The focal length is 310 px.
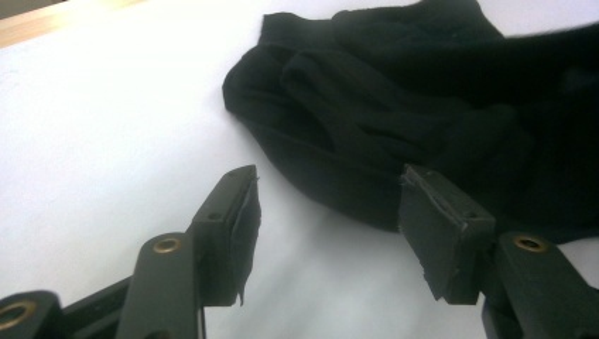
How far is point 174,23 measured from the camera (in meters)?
0.27

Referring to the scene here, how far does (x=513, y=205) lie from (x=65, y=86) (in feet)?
0.93

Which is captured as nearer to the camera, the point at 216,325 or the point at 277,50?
the point at 216,325

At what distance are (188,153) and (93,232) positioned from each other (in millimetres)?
61

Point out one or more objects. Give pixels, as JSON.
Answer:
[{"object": "black cloth", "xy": [396, 115]}]

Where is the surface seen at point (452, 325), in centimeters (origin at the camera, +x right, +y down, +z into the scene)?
(6.3, 6.5, 12.5)

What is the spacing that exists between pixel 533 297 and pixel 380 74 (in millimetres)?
156

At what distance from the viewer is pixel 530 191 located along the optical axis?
0.15 m

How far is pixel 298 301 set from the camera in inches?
5.11

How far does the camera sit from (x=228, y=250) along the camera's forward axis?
0.07m

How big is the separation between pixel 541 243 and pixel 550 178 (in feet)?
0.36

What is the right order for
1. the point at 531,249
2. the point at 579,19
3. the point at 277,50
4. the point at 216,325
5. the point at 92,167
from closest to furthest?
1. the point at 531,249
2. the point at 216,325
3. the point at 92,167
4. the point at 277,50
5. the point at 579,19

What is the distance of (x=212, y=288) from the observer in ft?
0.24

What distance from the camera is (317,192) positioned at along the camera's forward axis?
15.0 centimetres

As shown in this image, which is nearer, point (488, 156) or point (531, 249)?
point (531, 249)

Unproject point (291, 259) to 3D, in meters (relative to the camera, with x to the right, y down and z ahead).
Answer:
(-0.003, 0.042, 0.141)

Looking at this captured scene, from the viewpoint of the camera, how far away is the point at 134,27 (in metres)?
0.26

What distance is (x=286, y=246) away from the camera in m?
0.14
